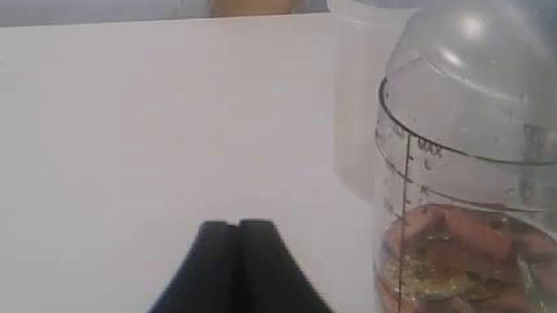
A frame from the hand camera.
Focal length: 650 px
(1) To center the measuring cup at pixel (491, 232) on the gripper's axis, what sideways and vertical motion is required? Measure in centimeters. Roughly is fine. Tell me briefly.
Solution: Move the gripper 10 centimetres right and 6 centimetres down.
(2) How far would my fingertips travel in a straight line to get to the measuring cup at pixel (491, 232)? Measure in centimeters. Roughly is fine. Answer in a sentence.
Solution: Measured at the fingertips, my distance to the measuring cup at pixel (491, 232) is 16 centimetres.
